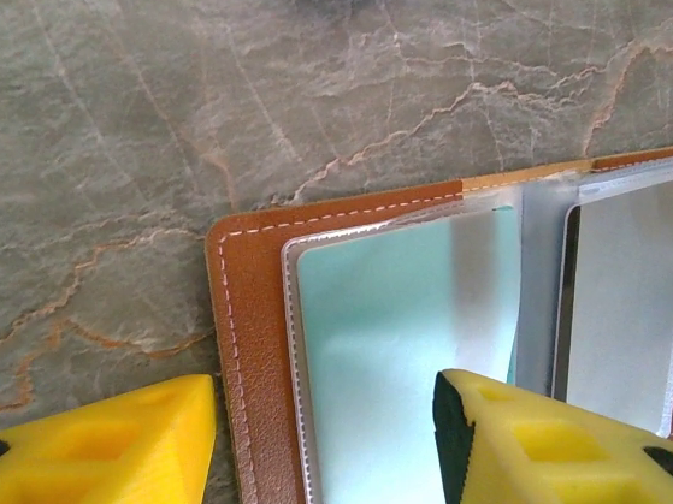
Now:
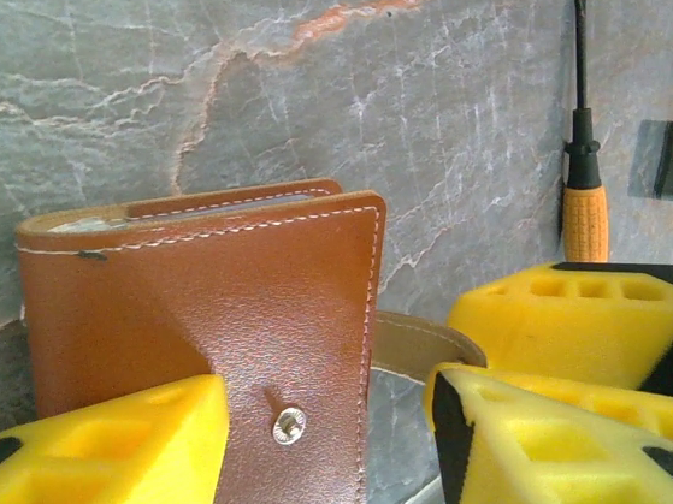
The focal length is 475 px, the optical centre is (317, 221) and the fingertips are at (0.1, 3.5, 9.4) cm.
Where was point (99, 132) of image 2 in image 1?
[550, 107]
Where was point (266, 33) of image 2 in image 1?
[667, 30]
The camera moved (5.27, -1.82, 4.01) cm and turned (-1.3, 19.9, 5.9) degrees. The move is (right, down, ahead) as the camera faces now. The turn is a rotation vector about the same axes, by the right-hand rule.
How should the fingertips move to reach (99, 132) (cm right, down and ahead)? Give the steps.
In image 1: (550, 107)
Lens distortion: small
With the camera's turn undone = (550, 107) rotated by (1.3, -19.9, -5.9) degrees = (358, 93)
Shift in x = 358 - 99 = 259 px
Pixels from centre = 358 - 317 = 41 px
Depth = (focal length · move right - pixels from centre · move ahead) / shift = (475 · 5.27 - 41 · 4.01) / 259 = (2503.25 - 164.41) / 259 = 2338.84 / 259 = 9.0 cm
Right of the camera = (x - centre x) · depth / focal length = (99 - 317) · 9.0 / 475 = -4.1 cm
Down from the camera = (y - centre y) · depth / focal length = (132 - 221) · 9.0 / 475 = -1.7 cm
From the fingertips = (right, down, depth) - fingertips = (-4.1, -1.7, 9.0) - (0.1, 3.5, 9.4) = (-4.2, -5.2, -0.4) cm
Between the fingers? no
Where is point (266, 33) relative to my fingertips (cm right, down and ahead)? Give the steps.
In image 1: (667, 30)
Lens distortion: small
With the camera's turn undone = (667, 30) rotated by (1.3, -19.9, -5.9) degrees = (442, 26)
Shift in x = 442 - 266 = 176 px
Pixels from centre = 442 - 317 = 125 px
Depth = (focal length · move right - pixels from centre · move ahead) / shift = (475 · 5.27 - 125 · 4.01) / 176 = (2503.25 - 501.25) / 176 = 2002 / 176 = 11.4 cm
Right of the camera = (x - centre x) · depth / focal length = (266 - 317) · 11.4 / 475 = -1.2 cm
Down from the camera = (y - centre y) · depth / focal length = (33 - 221) · 11.4 / 475 = -4.5 cm
From the fingertips = (right, down, depth) - fingertips = (-1.2, -4.5, 11.4) - (0.1, 3.5, 9.4) = (-1.3, -8.0, 2.0) cm
Between the fingers? no
